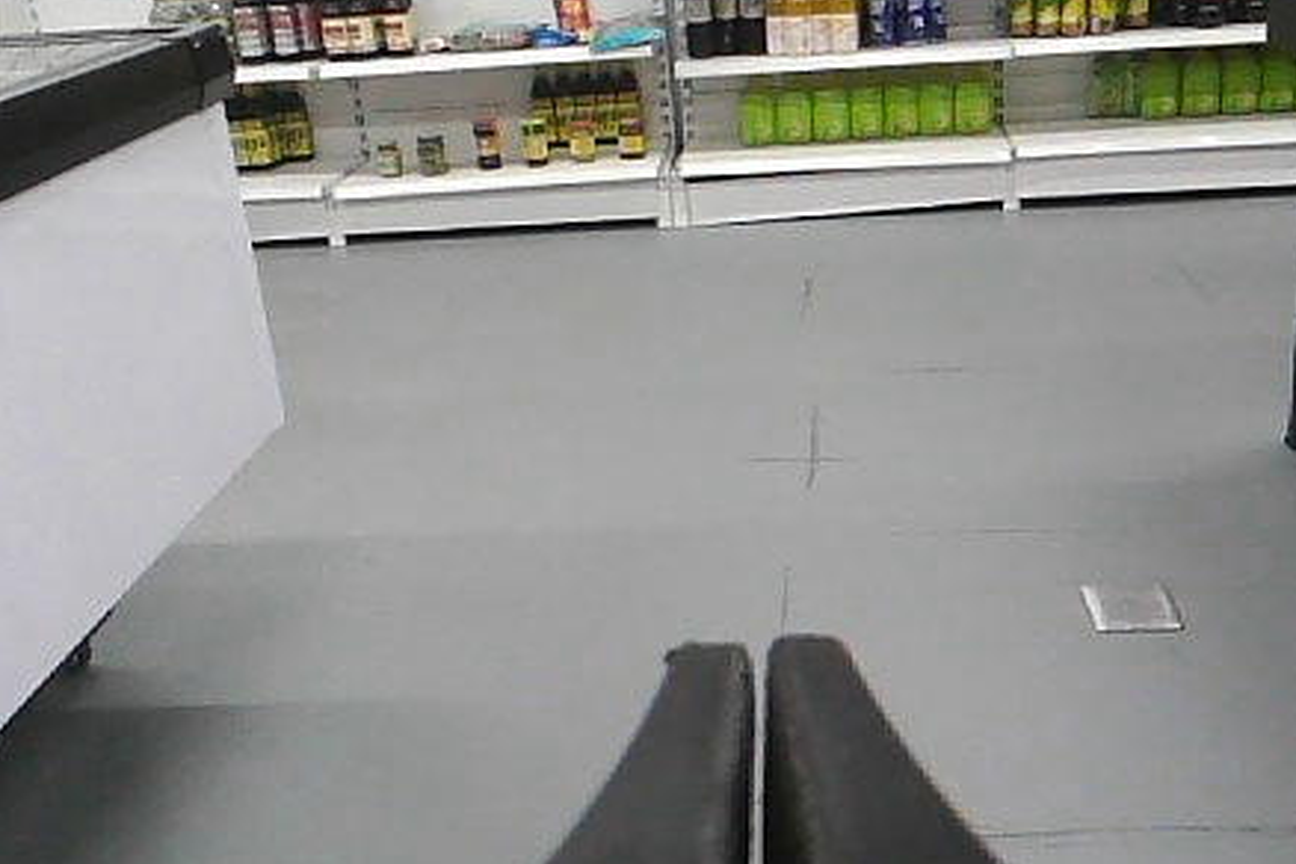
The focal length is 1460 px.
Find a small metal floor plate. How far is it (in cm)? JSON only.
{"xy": [1119, 608], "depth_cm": 197.3}
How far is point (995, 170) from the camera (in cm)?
386.6
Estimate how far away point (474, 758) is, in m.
1.748
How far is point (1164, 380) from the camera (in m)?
2.715
